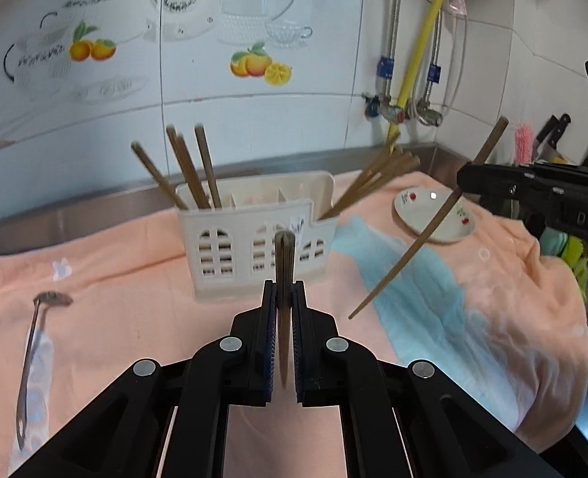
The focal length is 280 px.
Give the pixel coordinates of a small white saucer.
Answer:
(428,214)

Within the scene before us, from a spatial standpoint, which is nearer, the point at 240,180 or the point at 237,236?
the point at 237,236

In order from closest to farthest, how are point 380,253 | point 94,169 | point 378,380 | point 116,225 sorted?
point 378,380
point 94,169
point 116,225
point 380,253

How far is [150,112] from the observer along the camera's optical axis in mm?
314

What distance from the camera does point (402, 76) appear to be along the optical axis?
18.75 inches

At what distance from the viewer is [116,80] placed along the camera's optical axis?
26.2 centimetres

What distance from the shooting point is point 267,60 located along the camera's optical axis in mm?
349

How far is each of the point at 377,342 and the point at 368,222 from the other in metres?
0.267

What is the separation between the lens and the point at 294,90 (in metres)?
0.400

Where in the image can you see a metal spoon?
(22, 406)

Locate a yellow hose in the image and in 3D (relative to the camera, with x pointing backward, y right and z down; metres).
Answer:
[418,52], at (-0.409, 0.244, -0.349)

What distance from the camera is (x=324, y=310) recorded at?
0.363 meters

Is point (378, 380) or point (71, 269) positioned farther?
point (71, 269)

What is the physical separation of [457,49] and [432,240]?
1.578 ft

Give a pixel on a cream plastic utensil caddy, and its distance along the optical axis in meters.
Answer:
[237,243], 0.307 meters

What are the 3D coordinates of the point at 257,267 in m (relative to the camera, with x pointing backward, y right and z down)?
(-0.340, -0.044, 0.035)

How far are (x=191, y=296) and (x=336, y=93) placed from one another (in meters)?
0.405

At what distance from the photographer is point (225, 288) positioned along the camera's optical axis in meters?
0.348

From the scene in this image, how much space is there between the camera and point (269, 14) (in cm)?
30.2

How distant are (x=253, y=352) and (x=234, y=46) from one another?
38.5 cm

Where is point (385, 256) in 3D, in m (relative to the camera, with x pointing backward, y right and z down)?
(-0.459, 0.157, 0.031)
